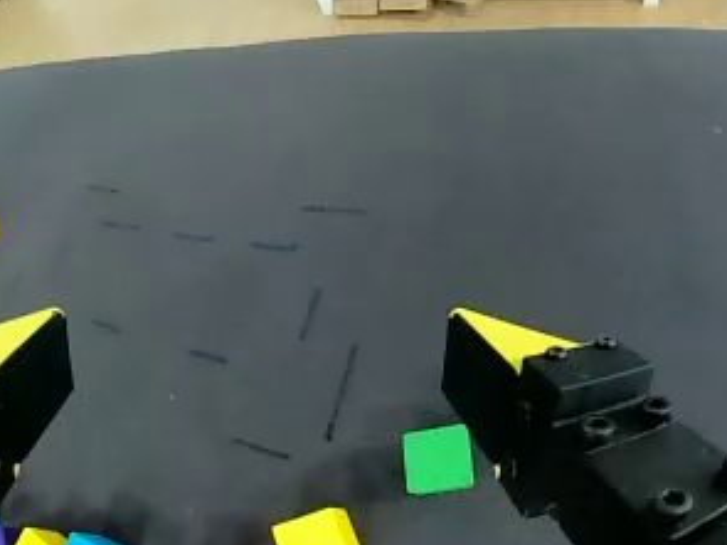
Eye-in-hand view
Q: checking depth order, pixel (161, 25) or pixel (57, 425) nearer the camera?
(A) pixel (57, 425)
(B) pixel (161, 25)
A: (A) pixel (57, 425)
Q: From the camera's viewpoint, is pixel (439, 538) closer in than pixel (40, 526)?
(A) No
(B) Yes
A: (B) Yes
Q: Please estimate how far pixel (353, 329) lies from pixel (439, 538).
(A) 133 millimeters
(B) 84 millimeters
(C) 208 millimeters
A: (A) 133 millimeters
